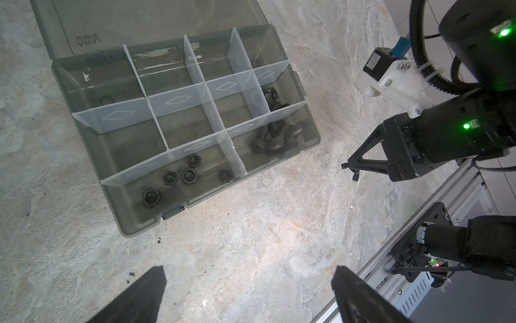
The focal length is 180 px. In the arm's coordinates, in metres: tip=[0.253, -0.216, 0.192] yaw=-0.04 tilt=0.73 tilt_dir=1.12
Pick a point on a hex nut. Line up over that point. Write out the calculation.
Hex nut: pixel (194, 158)
Going straight down, the gripper lands at: (209, 230)
Gap right in the image ≈ -0.027 m
Gap up in the image ≈ 0.096 m
Image right, in the arm's axes = (cos(yaw), sin(yaw)) = (cos(-0.04), sin(-0.04)) = (0.999, -0.040)
Image up, in the arm's axes = (-sin(yaw), cos(yaw)) = (0.040, 0.999)
Move = gap right × image right + gap up × image up = -0.027 × (0.999, -0.040) + 0.096 × (0.040, 0.999) = (-0.023, 0.097) m
Target = tip + move = (0.253, -0.216) + (-0.023, 0.097) = (0.230, -0.119) m
Distance to move = √((-0.023)² + 0.097²) = 0.100 m
Lined up already (within 0.02 m)? 0.100 ≥ 0.02, so no
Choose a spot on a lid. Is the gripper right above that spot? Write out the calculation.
Lid: pixel (81, 27)
Going straight down, the gripper lands at: (209, 230)
Gap right in the image ≈ -0.181 m
Gap up in the image ≈ 0.256 m
Image right, in the arm's axes = (cos(yaw), sin(yaw)) = (cos(-0.04), sin(-0.04)) = (0.999, -0.040)
Image up, in the arm's axes = (-sin(yaw), cos(yaw)) = (0.040, 0.999)
Move = gap right × image right + gap up × image up = -0.181 × (0.999, -0.040) + 0.256 × (0.040, 0.999) = (-0.171, 0.263) m
Target = tip + move = (0.253, -0.216) + (-0.171, 0.263) = (0.082, 0.047) m
Distance to move = √((-0.171)² + 0.263²) = 0.314 m
Lined up (within 0.02 m)? 0.314 ≥ 0.02, so no
